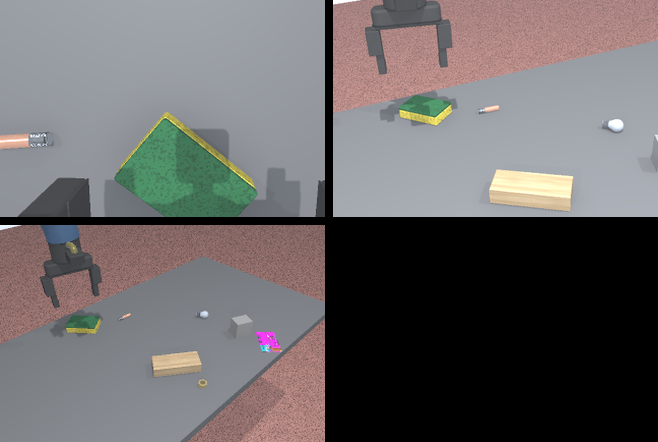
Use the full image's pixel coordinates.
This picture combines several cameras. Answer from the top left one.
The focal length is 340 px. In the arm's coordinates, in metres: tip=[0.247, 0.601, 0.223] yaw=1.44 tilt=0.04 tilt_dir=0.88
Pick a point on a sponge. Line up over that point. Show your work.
Sponge: at (186, 180)
Spot straight below the gripper: (199, 123)
Gap right in the image ≈ -0.009 m
Gap up in the image ≈ -0.037 m
Image right, in the arm's axes = (cos(yaw), sin(yaw)) = (cos(1.44), sin(1.44)) = (0.130, 0.991)
Image up, in the arm's axes = (-sin(yaw), cos(yaw)) = (-0.991, 0.130)
Move = gap right * image right + gap up * image up = -0.009 * (0.130, 0.991) + (-0.037) * (-0.991, 0.130) = (0.035, -0.014) m
Target = tip + move = (0.247, 0.601) + (0.035, -0.014) = (0.282, 0.587) m
Distance to move = sqrt(0.035^2 + (-0.014)^2) = 0.038 m
Lined up before the move (within 0.02 m)? 0.038 >= 0.02, so no
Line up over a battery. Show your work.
Battery: at (19, 141)
Spot straight below the gripper: (199, 123)
Gap right in the image ≈ -0.134 m
Gap up in the image ≈ -0.012 m
Image right, in the arm's axes = (cos(yaw), sin(yaw)) = (cos(1.44), sin(1.44)) = (0.130, 0.991)
Image up, in the arm's axes = (-sin(yaw), cos(yaw)) = (-0.991, 0.130)
Move = gap right * image right + gap up * image up = -0.134 * (0.130, 0.991) + (-0.012) * (-0.991, 0.130) = (-0.006, -0.134) m
Target = tip + move = (0.247, 0.601) + (-0.006, -0.134) = (0.241, 0.467) m
Distance to move = sqrt((-0.006)^2 + (-0.134)^2) = 0.134 m
Lined up before the move (within 0.02 m)? 0.134 >= 0.02, so no
